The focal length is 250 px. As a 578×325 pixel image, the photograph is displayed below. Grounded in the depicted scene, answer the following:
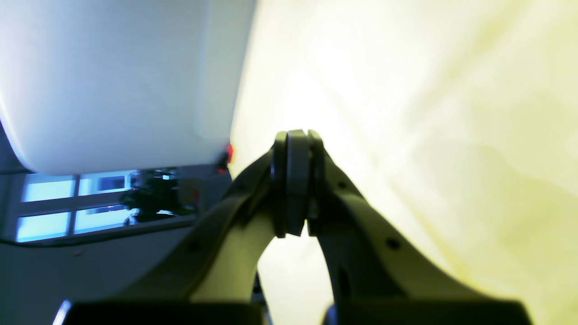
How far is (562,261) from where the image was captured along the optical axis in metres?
0.13

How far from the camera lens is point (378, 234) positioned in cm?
6.8

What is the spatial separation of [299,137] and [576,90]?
0.15 meters

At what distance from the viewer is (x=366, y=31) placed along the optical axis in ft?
0.81

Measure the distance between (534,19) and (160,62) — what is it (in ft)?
1.83

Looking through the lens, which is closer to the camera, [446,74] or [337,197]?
[337,197]

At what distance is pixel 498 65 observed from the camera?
0.495ft

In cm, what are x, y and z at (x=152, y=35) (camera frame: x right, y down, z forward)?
(-27.1, -24.7, 46.6)

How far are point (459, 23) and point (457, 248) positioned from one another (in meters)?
0.17

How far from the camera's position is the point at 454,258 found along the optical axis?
192mm

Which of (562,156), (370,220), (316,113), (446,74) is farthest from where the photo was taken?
(316,113)

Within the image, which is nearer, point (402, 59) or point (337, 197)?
point (337, 197)

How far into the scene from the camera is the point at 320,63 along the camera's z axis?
1.052 feet

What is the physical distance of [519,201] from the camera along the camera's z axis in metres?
0.15

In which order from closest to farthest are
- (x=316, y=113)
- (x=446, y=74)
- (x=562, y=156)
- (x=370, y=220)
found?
(x=370, y=220)
(x=562, y=156)
(x=446, y=74)
(x=316, y=113)

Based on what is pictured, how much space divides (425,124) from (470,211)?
0.244 feet

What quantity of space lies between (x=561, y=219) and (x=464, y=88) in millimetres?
96

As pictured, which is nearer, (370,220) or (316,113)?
(370,220)

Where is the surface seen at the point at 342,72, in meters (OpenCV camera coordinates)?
(0.056, -0.109, 0.287)

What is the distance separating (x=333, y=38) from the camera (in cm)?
29.1

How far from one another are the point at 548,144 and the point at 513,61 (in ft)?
0.17

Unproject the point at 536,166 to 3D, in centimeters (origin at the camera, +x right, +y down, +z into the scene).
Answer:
(14.0, 0.1, 14.0)

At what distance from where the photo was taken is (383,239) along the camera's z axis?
0.07m
